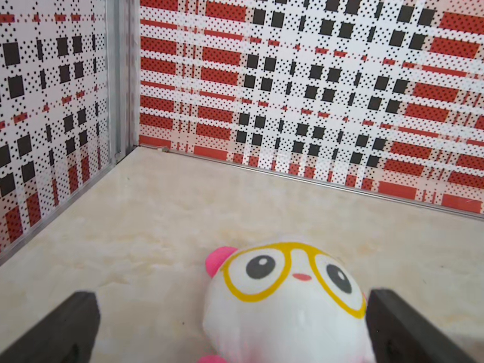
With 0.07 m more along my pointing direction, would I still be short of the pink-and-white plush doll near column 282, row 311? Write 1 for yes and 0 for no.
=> 0
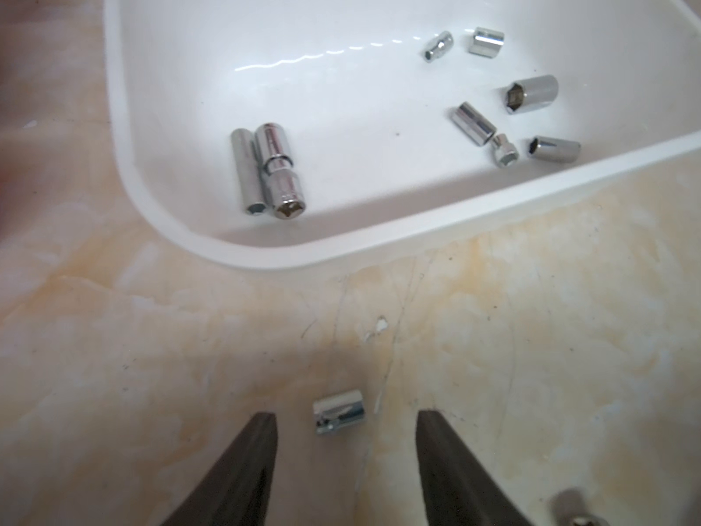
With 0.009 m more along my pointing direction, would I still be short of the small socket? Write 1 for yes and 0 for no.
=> 1
